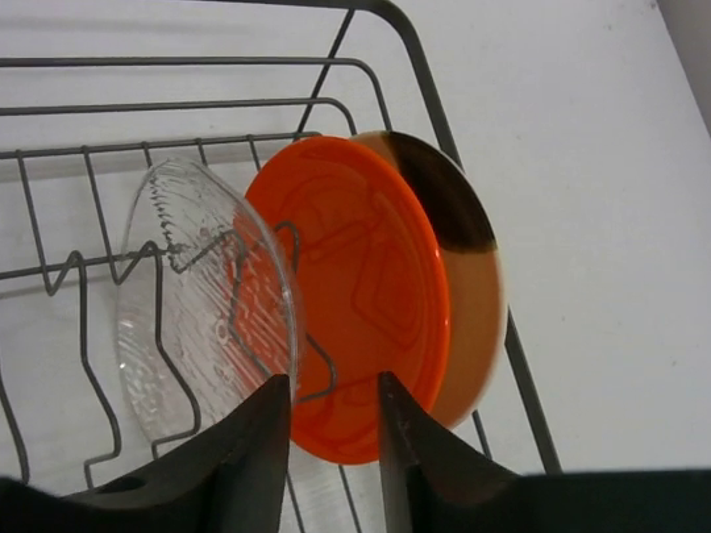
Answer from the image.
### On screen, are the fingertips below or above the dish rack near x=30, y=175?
Below.

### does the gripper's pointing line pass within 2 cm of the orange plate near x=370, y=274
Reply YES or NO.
NO.

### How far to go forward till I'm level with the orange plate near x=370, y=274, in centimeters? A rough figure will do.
About 7 cm.

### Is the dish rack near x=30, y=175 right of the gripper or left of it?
Left.

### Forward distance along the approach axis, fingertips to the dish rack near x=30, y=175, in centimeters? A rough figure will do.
About 16 cm.

